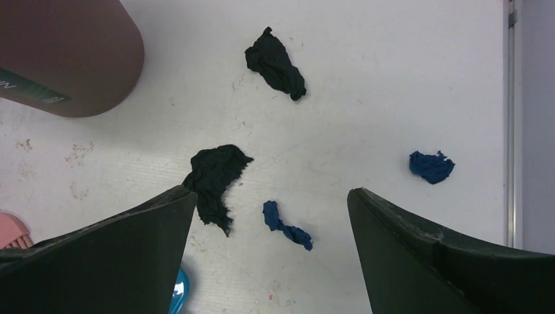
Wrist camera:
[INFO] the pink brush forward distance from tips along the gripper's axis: 2.3 in
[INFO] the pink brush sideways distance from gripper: left 11.6 in
